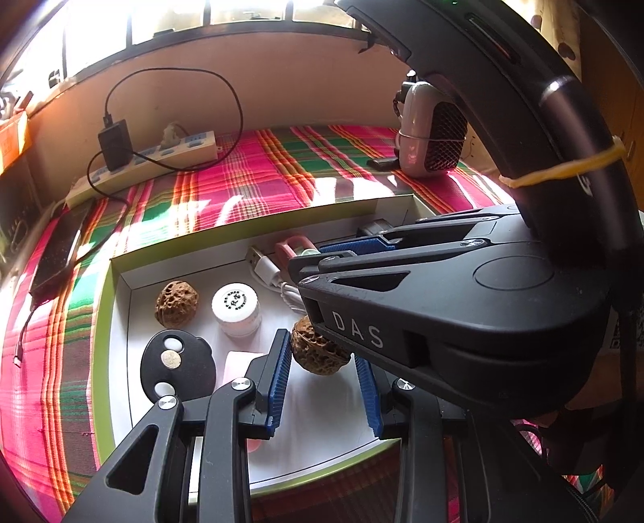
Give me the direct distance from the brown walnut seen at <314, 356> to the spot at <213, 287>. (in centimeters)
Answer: 9.3 centimeters.
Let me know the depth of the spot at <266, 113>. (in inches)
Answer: 14.7 inches.
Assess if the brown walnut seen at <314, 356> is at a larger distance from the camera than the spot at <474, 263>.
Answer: Yes.
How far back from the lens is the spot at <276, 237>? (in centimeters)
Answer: 17.1 centimeters.
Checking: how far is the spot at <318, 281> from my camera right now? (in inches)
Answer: 3.1 inches.
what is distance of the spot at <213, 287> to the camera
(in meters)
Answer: 0.157 meters.
